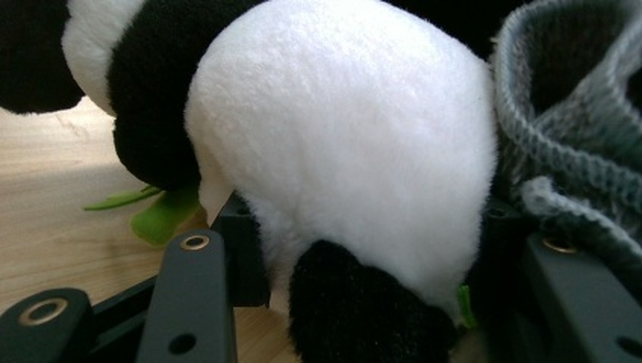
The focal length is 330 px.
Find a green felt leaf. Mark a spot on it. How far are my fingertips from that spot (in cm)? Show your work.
Where the fingertips would meet: at (350, 187), depth ≈ 11.2 cm
Green felt leaf: at (156, 223), depth ≈ 16.5 cm
Ahead = object depth - fingertip depth = 16.5 - 11.2 = 5.3 cm
Right of the fingertips ≈ -9.3 cm
Down from the fingertips ≈ 1.9 cm
Total distance = √(ahead² + right² + down²) = √(5.3² + (-9.3)² + 1.9²) = 10.9 cm
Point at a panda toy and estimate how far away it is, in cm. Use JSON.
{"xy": [315, 97], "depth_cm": 7.5}
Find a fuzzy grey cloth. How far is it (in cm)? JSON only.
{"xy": [589, 123], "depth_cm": 7.9}
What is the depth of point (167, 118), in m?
0.124
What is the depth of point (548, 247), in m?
0.070
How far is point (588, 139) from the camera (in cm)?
8.0
